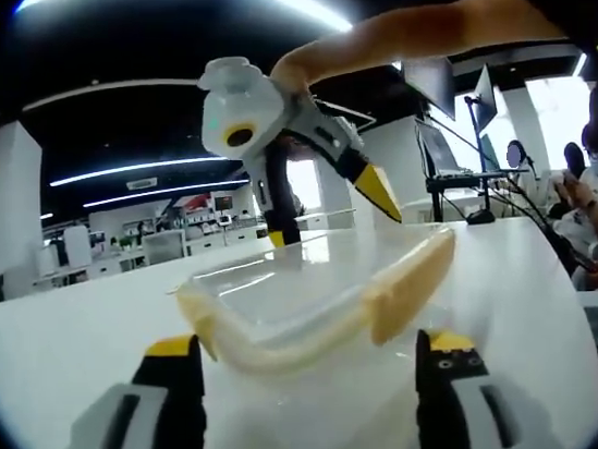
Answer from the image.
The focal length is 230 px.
how about the spot at pixel (420,72), is it farther than 10 inches from the camera Yes
Looking at this photo, is the spot at pixel (346,109) or the spot at pixel (220,208) farther from where the picture was taken? The spot at pixel (220,208)
nearer the camera? the spot at pixel (192,252) or the spot at pixel (242,250) The spot at pixel (242,250)
